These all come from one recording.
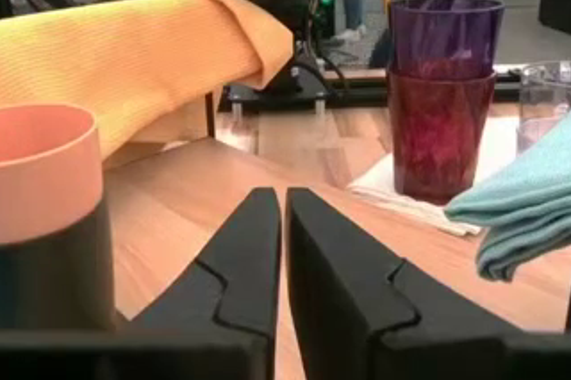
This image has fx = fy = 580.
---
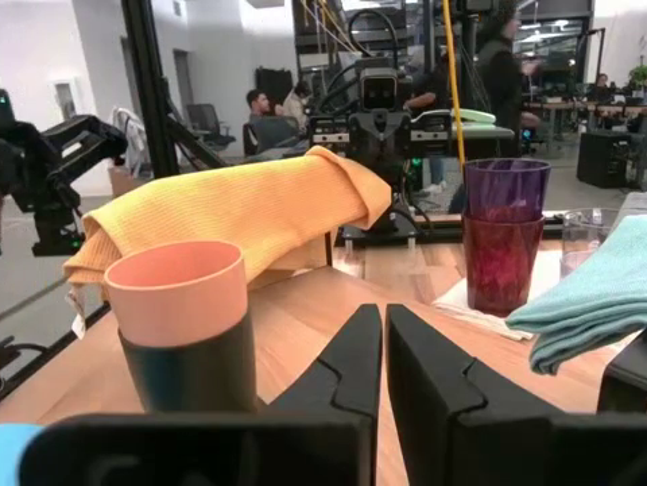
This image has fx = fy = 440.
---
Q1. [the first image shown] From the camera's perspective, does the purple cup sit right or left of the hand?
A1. right

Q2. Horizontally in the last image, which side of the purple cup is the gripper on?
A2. left

